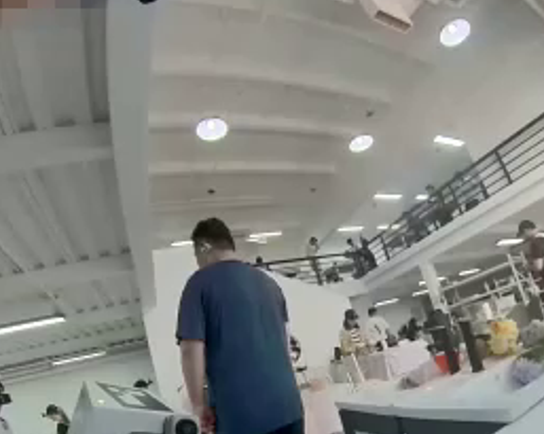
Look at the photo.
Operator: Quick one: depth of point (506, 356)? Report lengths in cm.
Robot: roughly 87.0 cm
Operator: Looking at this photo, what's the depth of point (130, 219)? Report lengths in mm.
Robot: roughly 2557 mm
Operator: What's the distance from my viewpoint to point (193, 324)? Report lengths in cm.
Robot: roughly 119.7 cm
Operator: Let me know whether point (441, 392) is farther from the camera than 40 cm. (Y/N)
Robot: Y
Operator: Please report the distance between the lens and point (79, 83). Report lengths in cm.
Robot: roughly 184.2 cm
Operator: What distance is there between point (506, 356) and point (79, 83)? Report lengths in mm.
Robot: roughly 2559 mm
